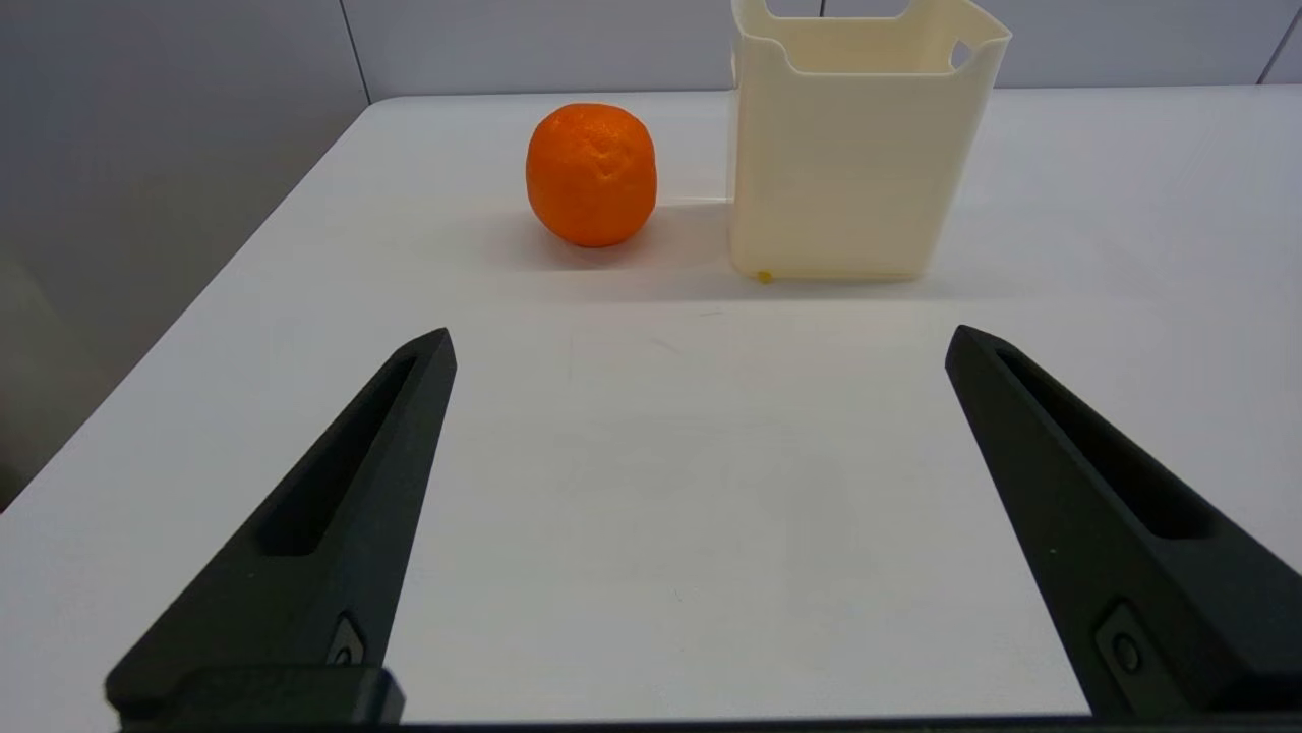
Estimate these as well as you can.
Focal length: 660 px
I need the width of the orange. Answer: 0.071 metres
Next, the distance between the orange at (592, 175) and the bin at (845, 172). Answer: 0.127 metres
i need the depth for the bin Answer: 0.315 metres
